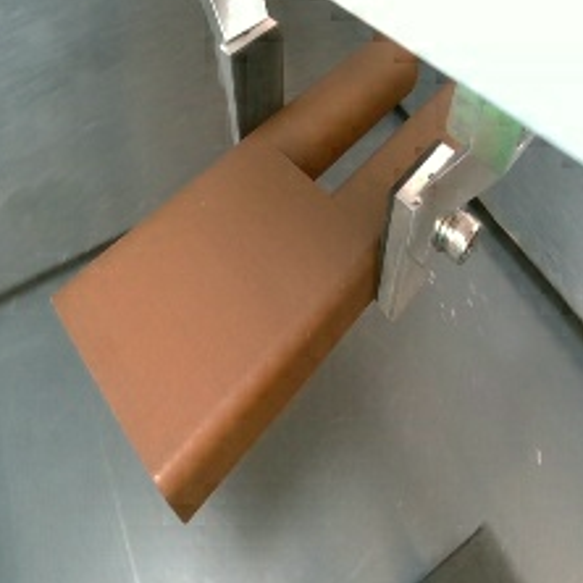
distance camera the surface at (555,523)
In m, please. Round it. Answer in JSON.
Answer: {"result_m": 0.19}
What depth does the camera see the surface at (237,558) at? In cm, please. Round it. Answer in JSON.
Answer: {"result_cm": 18}
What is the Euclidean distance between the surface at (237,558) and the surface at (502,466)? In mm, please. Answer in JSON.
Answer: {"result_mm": 134}
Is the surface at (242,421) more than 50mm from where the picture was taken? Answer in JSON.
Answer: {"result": true}
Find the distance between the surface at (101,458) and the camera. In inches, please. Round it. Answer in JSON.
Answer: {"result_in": 8}
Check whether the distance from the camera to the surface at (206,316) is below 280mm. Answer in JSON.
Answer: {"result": true}
